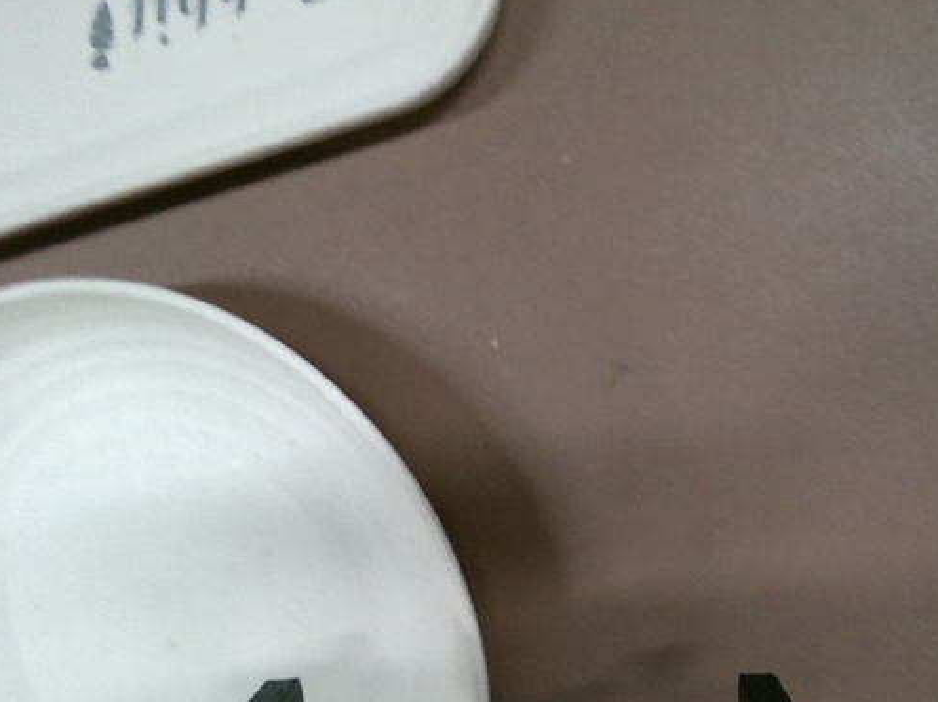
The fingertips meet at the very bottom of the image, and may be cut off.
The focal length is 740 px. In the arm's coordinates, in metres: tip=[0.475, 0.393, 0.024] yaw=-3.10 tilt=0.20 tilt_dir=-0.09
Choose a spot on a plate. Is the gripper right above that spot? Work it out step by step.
Plate: pixel (151, 571)
Where the gripper would land: (550, 642)
Offset right in the picture ≈ -0.113 m
Offset up in the picture ≈ 0.015 m
Picture right, in the arm's axes = (cos(yaw), sin(yaw)) = (cos(-3.10), sin(-3.10)) = (-0.999, -0.042)
Picture up, in the arm's axes = (-sin(yaw), cos(yaw)) = (0.042, -0.999)
Move = offset right · picture right + offset up · picture up = -0.113 · (-0.999, -0.042) + 0.015 · (0.042, -0.999) = (0.114, -0.010) m
Target = tip + move = (0.475, 0.393) + (0.114, -0.010) = (0.589, 0.383) m
Distance to move = √(0.114² + (-0.010)²) = 0.114 m
Lined up (within 0.02 m)? 0.114 ≥ 0.02, so no
